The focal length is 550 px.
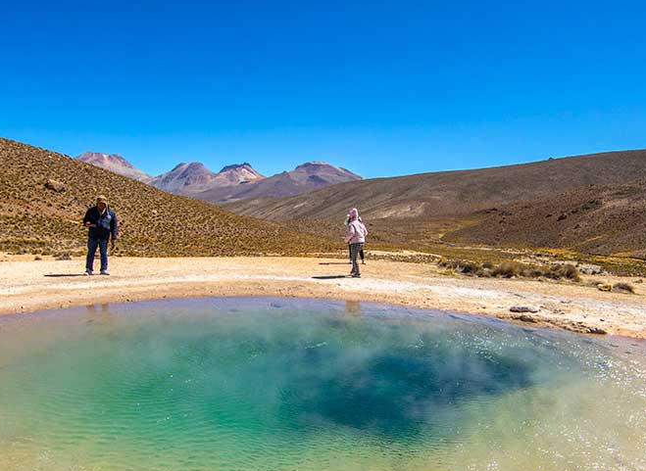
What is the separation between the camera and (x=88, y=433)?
5.78m

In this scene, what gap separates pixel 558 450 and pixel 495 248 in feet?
152

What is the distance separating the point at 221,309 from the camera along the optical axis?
1323 cm

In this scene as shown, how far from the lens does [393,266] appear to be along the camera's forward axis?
23.6 metres

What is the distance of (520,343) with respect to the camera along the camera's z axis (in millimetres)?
10269

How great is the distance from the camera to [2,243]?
92.8 ft

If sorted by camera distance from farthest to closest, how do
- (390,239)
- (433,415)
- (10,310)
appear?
(390,239), (10,310), (433,415)

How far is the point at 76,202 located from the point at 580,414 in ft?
142

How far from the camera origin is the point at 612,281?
2030 centimetres

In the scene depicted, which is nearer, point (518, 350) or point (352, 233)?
point (518, 350)

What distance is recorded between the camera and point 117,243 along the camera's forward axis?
32.8m

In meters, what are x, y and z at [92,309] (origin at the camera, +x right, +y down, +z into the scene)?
(-5.39, 1.80, 12.85)

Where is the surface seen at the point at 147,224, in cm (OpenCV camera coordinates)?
(-1305, -59, 4156)

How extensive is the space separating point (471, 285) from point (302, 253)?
16.0 metres

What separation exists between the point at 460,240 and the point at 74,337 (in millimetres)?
56224

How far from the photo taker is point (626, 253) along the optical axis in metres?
38.1

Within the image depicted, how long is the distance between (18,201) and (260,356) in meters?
35.9

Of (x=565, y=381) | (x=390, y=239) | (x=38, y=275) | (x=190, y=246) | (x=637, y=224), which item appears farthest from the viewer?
(x=390, y=239)

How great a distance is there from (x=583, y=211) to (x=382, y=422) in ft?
193

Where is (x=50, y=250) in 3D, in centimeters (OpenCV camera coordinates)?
(-1331, 86, 2723)

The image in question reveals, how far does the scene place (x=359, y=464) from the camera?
205 inches

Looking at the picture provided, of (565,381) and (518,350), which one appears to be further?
(518,350)

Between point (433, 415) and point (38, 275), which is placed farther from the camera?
point (38, 275)
